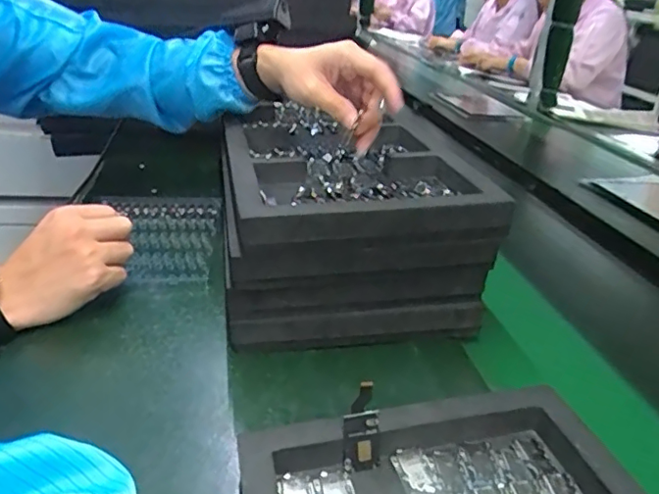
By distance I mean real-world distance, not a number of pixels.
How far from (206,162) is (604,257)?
1.869 ft

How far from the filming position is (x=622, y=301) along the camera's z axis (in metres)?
0.654

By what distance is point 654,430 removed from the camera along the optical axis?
428mm

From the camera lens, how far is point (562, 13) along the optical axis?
144.8cm

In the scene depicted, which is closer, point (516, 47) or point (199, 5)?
point (199, 5)

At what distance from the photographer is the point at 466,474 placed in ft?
1.118

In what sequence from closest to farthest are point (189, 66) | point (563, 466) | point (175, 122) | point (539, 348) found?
point (563, 466), point (539, 348), point (189, 66), point (175, 122)

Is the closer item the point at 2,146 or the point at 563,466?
the point at 563,466

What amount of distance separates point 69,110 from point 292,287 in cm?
39.3

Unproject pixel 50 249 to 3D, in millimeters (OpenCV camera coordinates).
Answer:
(-232, 2, 453)

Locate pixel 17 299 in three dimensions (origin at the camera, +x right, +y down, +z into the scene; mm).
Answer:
(-261, 44, 456)

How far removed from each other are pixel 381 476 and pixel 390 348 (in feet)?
0.481

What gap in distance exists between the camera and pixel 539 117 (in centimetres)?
145.5

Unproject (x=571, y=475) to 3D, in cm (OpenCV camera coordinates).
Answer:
(15.0, 14.2, 33.7)

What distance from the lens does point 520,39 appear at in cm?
223.5

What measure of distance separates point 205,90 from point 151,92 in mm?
77

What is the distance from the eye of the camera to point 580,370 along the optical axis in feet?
1.566

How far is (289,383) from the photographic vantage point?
43.0 cm

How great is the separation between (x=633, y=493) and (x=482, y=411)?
0.096 meters

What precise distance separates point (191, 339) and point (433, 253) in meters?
0.220

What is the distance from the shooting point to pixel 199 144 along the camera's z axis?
0.808 meters

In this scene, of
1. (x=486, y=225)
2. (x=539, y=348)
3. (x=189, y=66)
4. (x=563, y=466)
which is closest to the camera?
(x=563, y=466)
